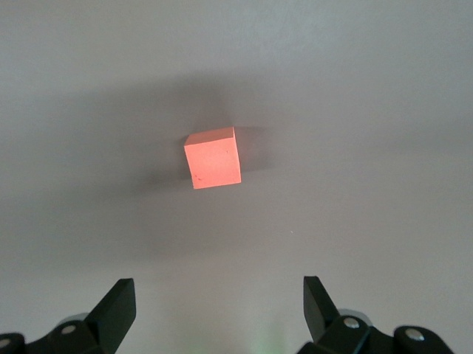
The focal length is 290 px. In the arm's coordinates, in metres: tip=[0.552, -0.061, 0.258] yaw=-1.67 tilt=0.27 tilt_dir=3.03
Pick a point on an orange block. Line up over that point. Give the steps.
Orange block: at (211, 150)
Going straight down, the gripper lands at: (227, 163)
Offset right in the image ~ -0.021 m
Offset up in the image ~ 0.016 m
Image right, in the arm's axes = (cos(yaw), sin(yaw)) = (cos(-1.67), sin(-1.67)) = (-0.099, -0.995)
Image up, in the arm's axes = (-sin(yaw), cos(yaw)) = (0.995, -0.099)
Move = offset right * image right + offset up * image up = -0.021 * (-0.099, -0.995) + 0.016 * (0.995, -0.099) = (0.018, 0.019) m
New position = tip + move = (0.552, -0.061) + (0.018, 0.019) = (0.570, -0.042) m
Distance to move = sqrt(0.018**2 + 0.019**2) = 0.026 m
Lined up already (within 0.02 m)? 0.026 >= 0.02, so no
